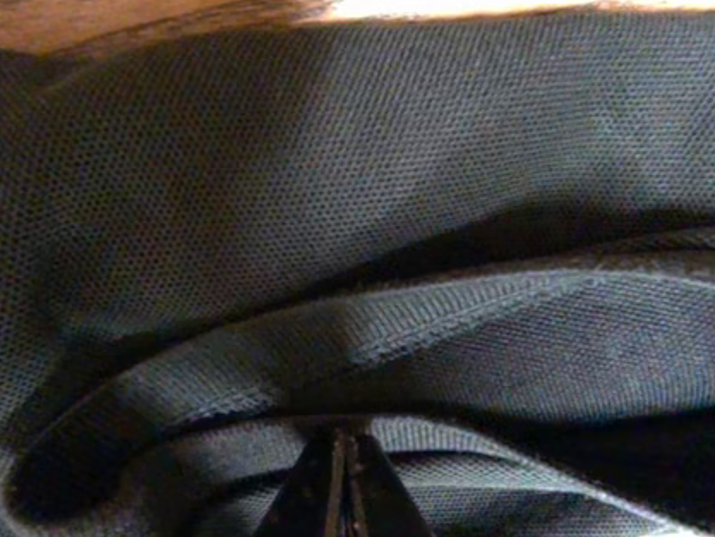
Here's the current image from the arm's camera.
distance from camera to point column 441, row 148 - 0.08 metres
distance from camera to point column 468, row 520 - 0.12 metres
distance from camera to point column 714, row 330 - 0.10 metres
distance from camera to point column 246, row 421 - 0.09 metres
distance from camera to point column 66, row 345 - 0.08 metres
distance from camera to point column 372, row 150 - 0.08 metres
